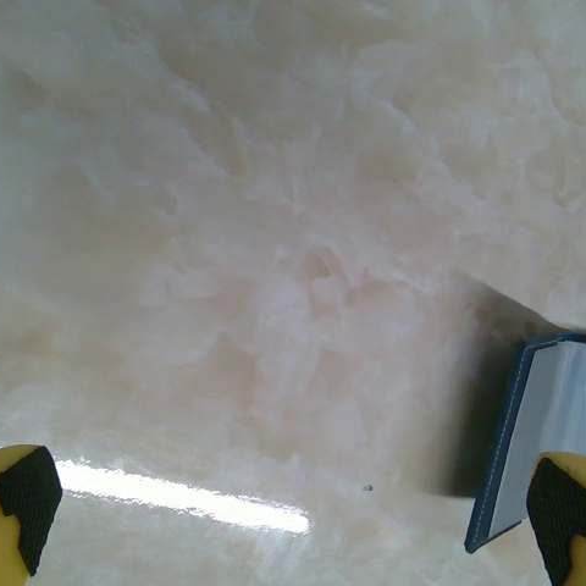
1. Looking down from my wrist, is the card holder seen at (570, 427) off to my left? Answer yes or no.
No.
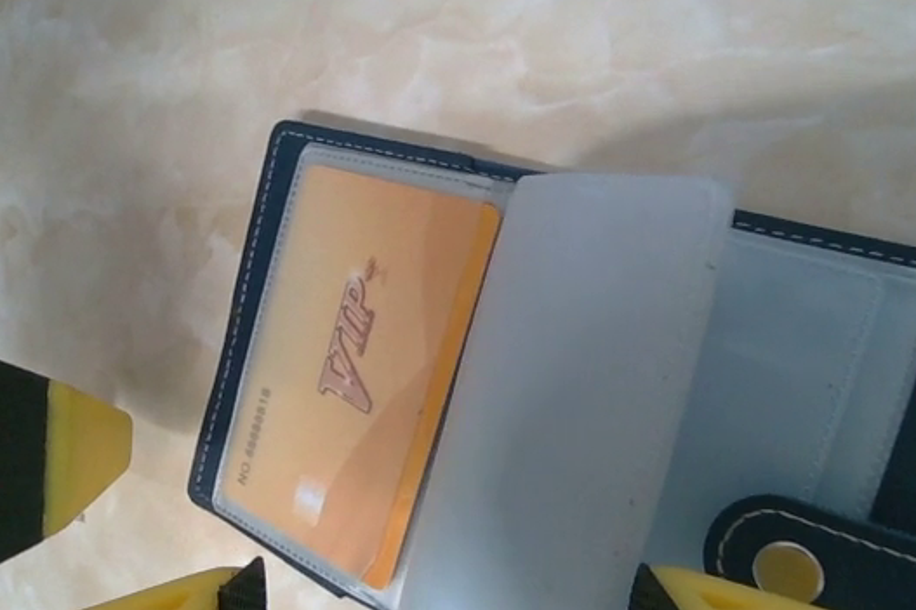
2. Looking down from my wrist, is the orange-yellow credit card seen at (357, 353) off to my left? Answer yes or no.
Yes.
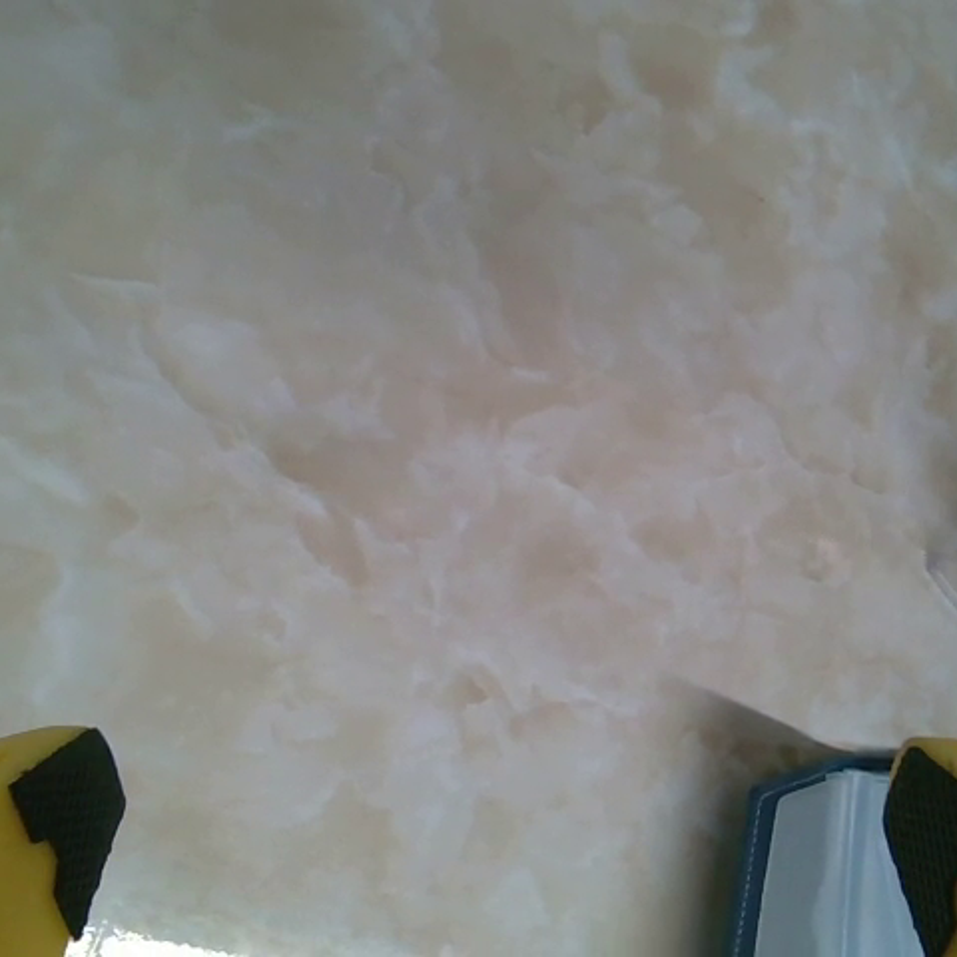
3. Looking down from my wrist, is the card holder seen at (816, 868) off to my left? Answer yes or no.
No.
